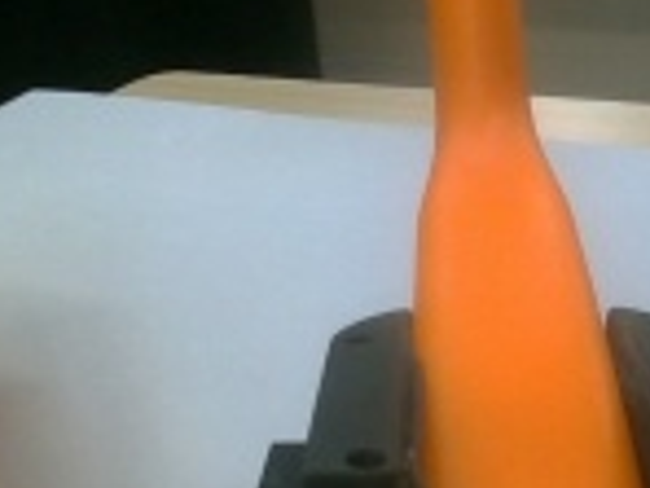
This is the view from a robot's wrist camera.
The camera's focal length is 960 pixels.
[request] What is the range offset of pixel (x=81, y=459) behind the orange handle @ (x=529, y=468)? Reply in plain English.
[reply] Roughly 19.8 cm.
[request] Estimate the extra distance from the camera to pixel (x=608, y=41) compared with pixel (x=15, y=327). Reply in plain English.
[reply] Pixel (x=608, y=41) is 113.3 cm farther back.
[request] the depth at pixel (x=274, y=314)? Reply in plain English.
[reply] Roughly 33.6 cm from the viewpoint.
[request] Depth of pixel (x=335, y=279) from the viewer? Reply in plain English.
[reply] Around 34.9 cm.
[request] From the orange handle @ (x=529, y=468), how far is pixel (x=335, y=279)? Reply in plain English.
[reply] Close to 26.6 cm.
